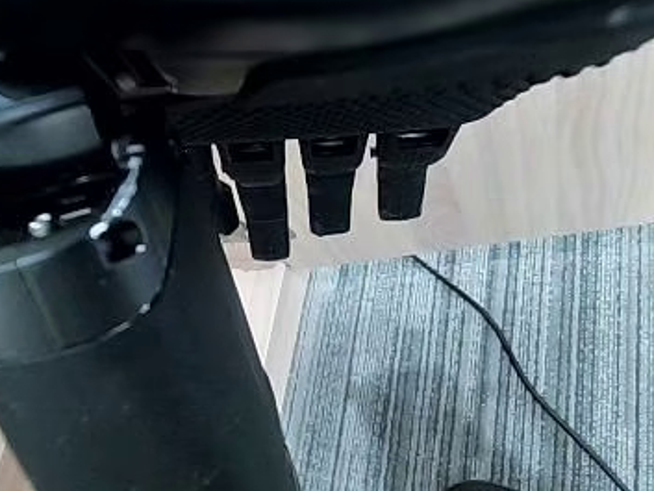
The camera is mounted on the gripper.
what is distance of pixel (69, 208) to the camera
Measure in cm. 6.2 centimeters.
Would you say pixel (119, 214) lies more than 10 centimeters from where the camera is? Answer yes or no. No.
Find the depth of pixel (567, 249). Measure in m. 0.626 meters.
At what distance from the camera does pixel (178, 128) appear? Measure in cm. 6.9 centimeters.
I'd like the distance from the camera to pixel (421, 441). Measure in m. 0.596 meters.
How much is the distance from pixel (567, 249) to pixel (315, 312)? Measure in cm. 28.0 centimeters.
